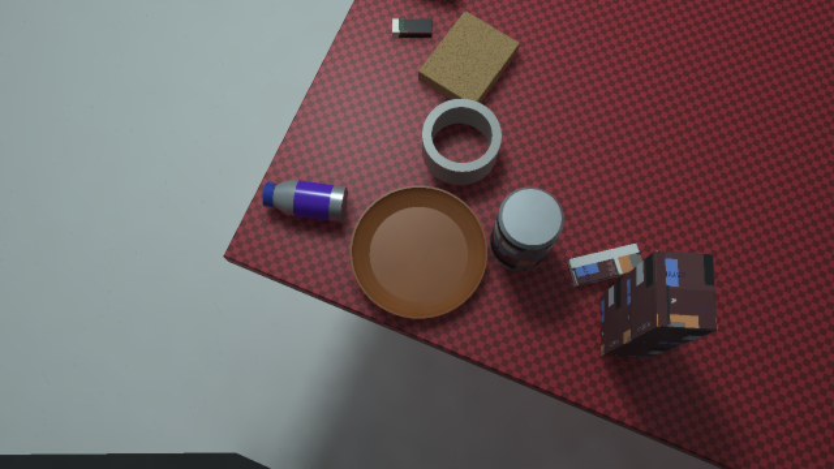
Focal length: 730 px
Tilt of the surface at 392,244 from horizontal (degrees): 0°
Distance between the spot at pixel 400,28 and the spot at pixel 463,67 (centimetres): 11 centimeters
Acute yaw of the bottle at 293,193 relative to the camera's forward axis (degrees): 82°
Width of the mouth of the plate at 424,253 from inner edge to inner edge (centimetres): 16 centimeters
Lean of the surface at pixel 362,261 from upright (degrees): 59°
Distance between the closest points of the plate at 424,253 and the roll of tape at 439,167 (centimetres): 2 centimeters
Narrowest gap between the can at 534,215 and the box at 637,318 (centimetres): 8 centimeters
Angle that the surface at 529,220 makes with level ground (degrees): 0°
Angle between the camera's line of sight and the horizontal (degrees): 74°
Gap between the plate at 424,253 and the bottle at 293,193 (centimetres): 2 centimeters
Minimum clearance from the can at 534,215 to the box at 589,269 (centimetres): 3 centimeters
